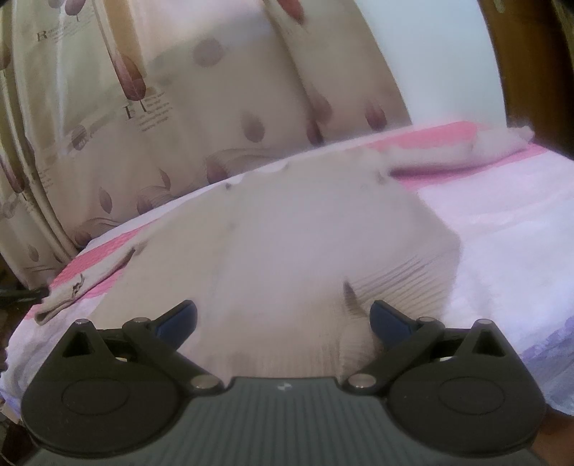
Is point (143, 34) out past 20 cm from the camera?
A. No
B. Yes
B.
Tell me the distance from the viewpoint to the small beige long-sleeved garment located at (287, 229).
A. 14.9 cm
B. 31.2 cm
B.
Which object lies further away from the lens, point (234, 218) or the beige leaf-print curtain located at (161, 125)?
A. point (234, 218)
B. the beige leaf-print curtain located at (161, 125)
B.
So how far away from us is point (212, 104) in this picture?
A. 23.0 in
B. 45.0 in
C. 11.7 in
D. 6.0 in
A.
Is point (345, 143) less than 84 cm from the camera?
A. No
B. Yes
B.
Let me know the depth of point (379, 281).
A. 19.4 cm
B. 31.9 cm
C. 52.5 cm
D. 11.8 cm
A.
